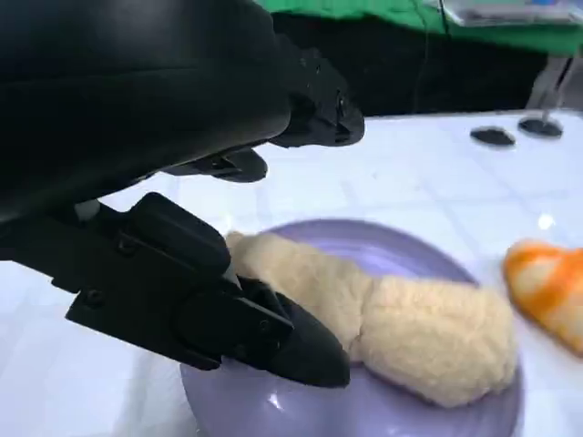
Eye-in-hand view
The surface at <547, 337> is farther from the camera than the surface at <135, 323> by 6.3 in.
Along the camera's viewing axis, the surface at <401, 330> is 7.2 in out.
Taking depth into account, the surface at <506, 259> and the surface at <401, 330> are 6.2 in apart.
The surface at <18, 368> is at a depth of 8.8 in.
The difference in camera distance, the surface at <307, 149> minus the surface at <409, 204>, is 3.7 in.
